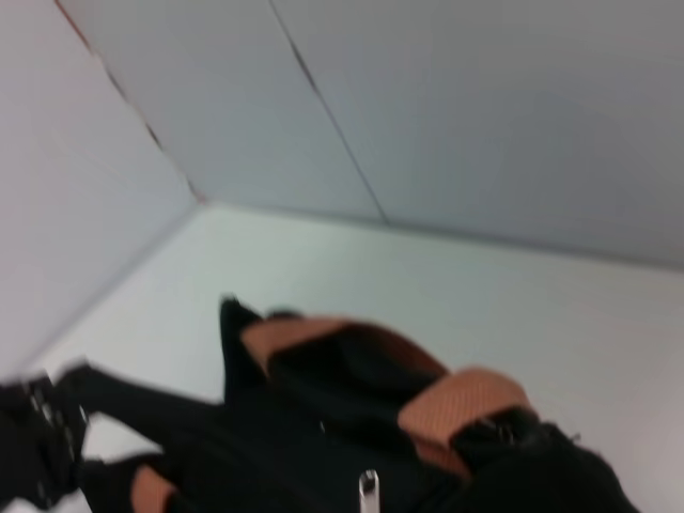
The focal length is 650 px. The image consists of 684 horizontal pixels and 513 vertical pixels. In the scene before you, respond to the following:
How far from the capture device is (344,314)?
25.71 inches

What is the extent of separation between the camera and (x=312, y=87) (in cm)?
62.4

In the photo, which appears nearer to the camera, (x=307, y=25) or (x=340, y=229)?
(x=307, y=25)

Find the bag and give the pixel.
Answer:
(322, 438)

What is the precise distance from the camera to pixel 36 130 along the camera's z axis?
0.83 metres

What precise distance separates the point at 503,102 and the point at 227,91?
0.36 m

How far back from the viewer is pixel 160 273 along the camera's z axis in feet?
3.04

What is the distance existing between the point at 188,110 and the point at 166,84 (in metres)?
0.04

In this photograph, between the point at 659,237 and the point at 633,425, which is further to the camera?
the point at 659,237

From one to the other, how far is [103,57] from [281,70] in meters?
0.35

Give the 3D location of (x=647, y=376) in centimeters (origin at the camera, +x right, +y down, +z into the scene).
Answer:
(20.3, 8.1, 44.5)

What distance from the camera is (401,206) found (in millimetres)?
682

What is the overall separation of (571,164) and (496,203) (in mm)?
99

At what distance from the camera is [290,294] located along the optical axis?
0.73 meters

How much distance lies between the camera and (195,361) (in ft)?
2.34

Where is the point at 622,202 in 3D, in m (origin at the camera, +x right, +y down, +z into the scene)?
(0.205, -0.042, 0.490)

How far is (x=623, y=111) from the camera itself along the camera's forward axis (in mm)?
427

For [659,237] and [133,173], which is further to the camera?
[133,173]
